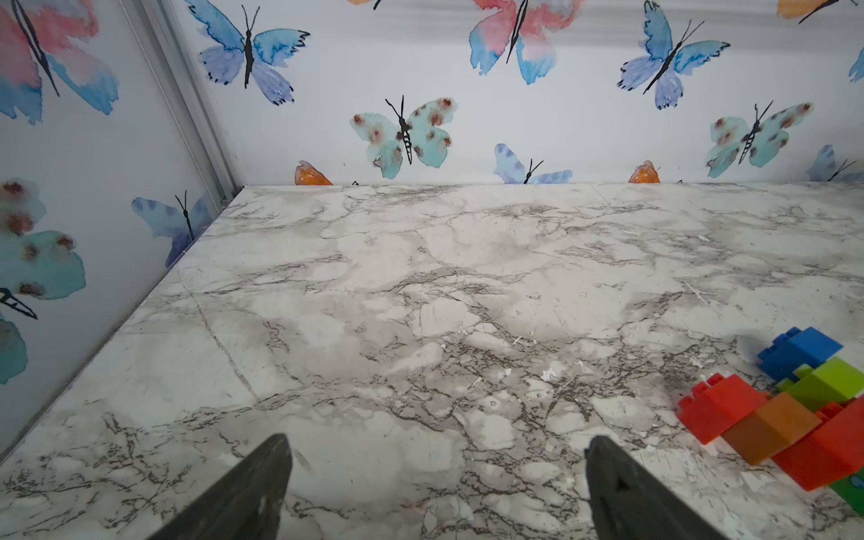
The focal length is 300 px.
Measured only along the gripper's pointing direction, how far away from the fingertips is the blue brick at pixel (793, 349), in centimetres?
Around 11.1 centimetres to go.

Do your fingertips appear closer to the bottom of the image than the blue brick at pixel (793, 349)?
Yes.

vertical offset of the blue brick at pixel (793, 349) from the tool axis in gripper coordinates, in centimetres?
The up/down move of the end effector in its own frame that lines it up with the blue brick at pixel (793, 349) is 5.6 centimetres down.

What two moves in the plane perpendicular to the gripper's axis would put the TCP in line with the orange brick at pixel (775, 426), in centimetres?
Move the gripper 19.8 centimetres to the right and 6.5 centimetres down.

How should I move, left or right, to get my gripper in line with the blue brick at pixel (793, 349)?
Right!

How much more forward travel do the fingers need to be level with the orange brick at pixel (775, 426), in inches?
2.3 inches.

